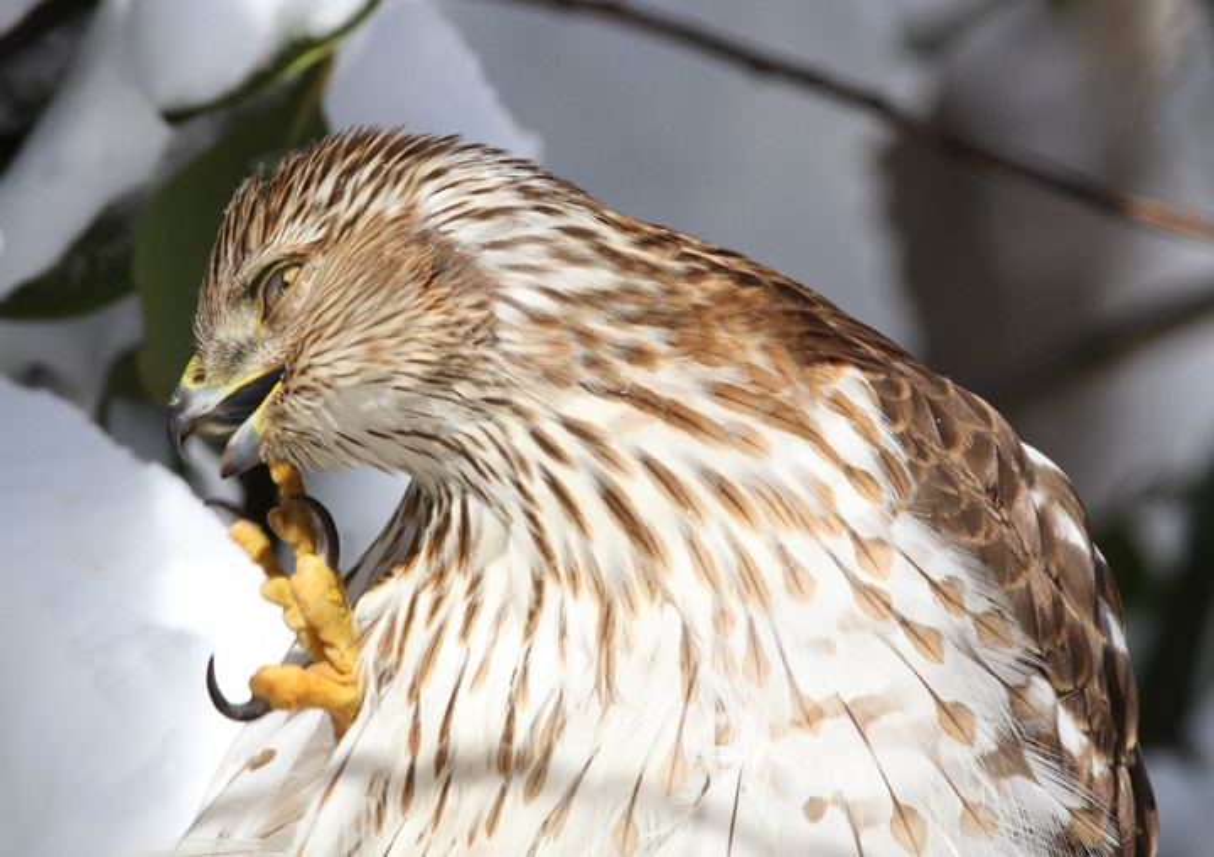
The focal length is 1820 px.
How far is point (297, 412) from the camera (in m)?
0.277
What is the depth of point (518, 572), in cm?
27.7
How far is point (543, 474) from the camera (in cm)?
27.1
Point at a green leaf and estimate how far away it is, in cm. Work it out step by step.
Pixel: (203, 216)
Edges: (139, 365), (327, 61)
Apparent span = √((327 − 139)² + (365 − 61)²) = 357 px
True span ≈ 6.8 cm
Depth = focal length × true span ÷ apparent span = 1820 × 6.8 ÷ 357 = 34.7 cm
